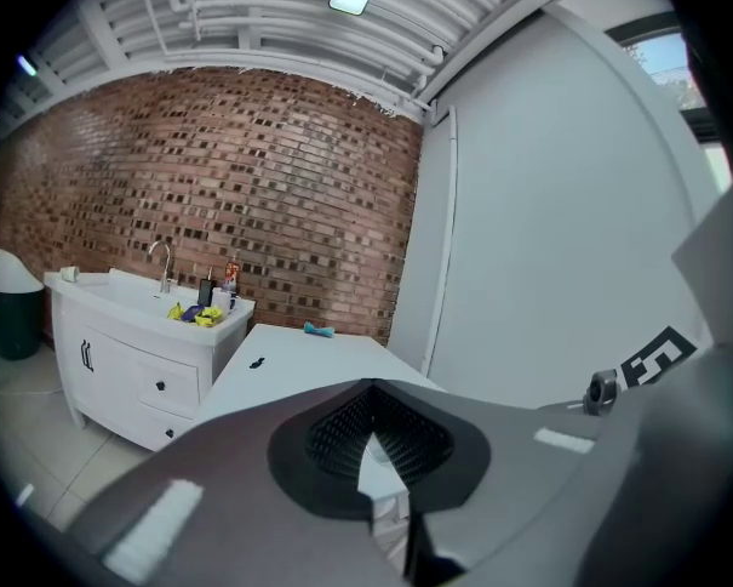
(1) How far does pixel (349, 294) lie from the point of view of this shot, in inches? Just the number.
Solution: 42.7
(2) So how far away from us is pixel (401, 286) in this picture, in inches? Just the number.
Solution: 46.3
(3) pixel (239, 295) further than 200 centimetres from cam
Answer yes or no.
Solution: no
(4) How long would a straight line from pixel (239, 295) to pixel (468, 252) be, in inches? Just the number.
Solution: 45.4
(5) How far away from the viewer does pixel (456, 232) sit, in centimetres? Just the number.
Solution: 80.2
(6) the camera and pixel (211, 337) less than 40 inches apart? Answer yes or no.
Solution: yes
